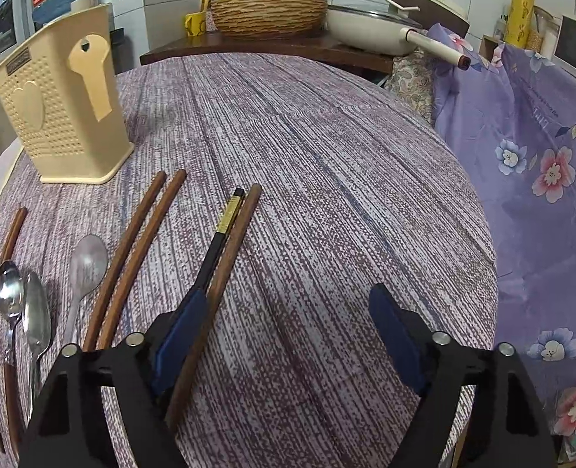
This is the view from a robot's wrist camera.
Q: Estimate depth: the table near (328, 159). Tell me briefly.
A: The depth of the table near (328, 159) is 21.1 centimeters.
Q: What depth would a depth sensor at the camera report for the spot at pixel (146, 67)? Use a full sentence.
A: Measured from the camera, the spot at pixel (146, 67) is 42.9 centimeters away.
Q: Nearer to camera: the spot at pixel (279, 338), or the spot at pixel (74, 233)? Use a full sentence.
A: Measured from the camera, the closer of the spot at pixel (279, 338) and the spot at pixel (74, 233) is the spot at pixel (279, 338).
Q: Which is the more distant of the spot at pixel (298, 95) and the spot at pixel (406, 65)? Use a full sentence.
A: Of the pair the spot at pixel (298, 95) and the spot at pixel (406, 65), the one farther out is the spot at pixel (406, 65).
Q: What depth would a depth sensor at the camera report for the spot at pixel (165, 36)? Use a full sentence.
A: Looking through the camera, the spot at pixel (165, 36) is about 65.4 centimeters away.
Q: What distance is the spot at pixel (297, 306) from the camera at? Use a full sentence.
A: Looking through the camera, the spot at pixel (297, 306) is about 13.2 centimeters away.
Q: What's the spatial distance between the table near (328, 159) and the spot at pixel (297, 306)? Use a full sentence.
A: A straight line from the table near (328, 159) to the spot at pixel (297, 306) would be 13.3 centimeters long.
